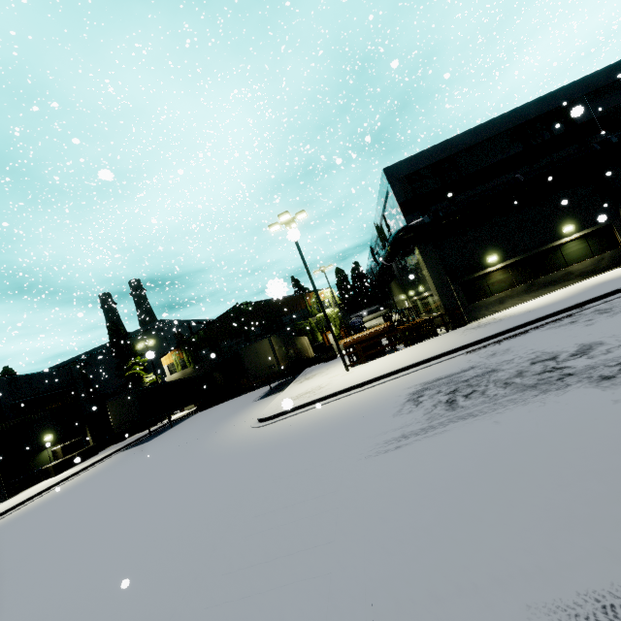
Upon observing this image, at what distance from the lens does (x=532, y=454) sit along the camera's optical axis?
4738mm

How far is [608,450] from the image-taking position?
4.21 meters

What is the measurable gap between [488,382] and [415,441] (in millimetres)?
3203

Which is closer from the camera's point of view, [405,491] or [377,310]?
[405,491]

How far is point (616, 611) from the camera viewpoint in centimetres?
246

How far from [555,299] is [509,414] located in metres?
12.1

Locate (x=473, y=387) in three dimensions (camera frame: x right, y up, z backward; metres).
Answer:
(4.47, -2.11, -8.48)

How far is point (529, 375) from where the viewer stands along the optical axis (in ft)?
25.5

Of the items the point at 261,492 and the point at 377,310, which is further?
the point at 377,310

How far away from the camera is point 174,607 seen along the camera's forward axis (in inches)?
177

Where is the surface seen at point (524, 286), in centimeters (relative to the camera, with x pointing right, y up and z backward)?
(1279, 142, -1856)

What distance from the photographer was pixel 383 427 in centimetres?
819

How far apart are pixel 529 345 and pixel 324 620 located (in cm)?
1013

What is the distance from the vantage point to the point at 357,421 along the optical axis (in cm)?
949

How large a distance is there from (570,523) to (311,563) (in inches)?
125

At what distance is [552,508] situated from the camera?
3637 millimetres

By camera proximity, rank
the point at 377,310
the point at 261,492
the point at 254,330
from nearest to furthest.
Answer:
the point at 261,492 → the point at 254,330 → the point at 377,310

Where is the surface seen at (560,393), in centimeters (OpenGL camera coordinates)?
(507, -168, -630)

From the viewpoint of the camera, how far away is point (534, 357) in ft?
29.5

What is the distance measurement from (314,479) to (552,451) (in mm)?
4413

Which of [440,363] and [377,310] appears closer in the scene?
[440,363]

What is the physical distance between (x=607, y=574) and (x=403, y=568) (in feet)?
6.26

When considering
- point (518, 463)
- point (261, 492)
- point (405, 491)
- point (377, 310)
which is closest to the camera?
point (518, 463)
